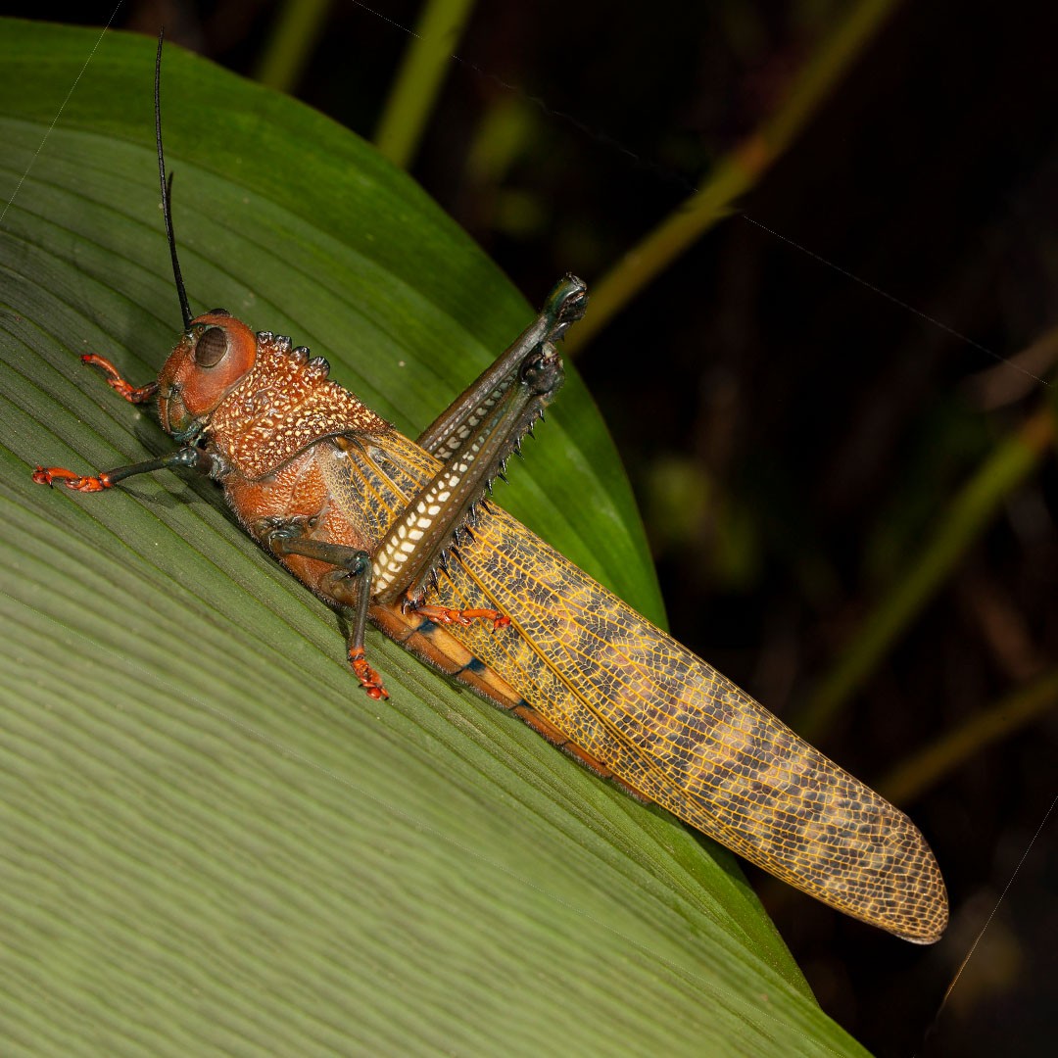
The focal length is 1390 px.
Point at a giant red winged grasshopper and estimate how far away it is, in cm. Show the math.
Location: (510, 594)
Edge pixels: (180, 340), (941, 924)
Apparent size = √((941 − 180)² + (924 − 340)²) = 959 px
Physical size ≈ 10.8 cm
Distance = focal length × physical size ÷ apparent size = 1390 × 10.8 ÷ 959 = 15.7 cm
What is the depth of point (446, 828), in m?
0.120
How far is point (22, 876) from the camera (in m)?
0.105
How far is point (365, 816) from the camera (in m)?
0.117
